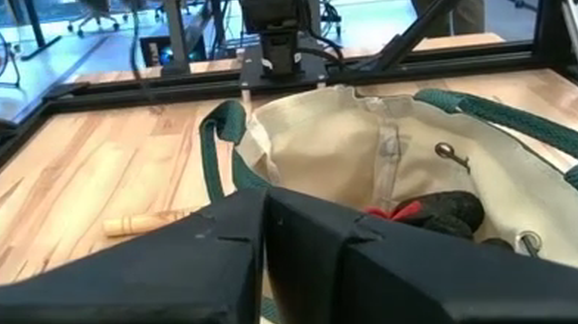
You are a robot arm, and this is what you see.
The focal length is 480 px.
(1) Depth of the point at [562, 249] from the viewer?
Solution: approx. 23.4 cm
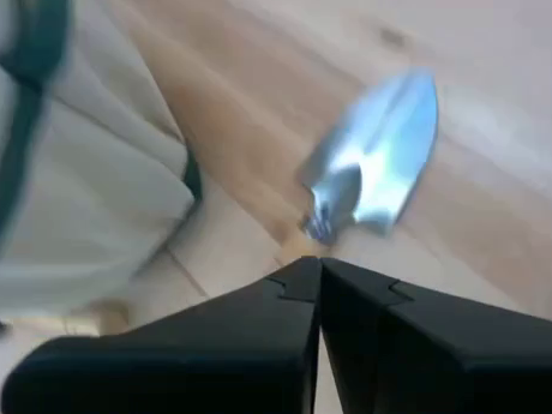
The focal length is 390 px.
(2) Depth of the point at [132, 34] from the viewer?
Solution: approx. 24.1 cm
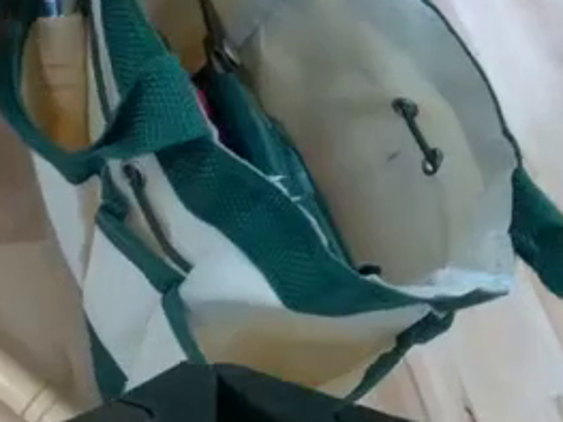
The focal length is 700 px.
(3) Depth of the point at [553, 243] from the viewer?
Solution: approx. 23.0 cm
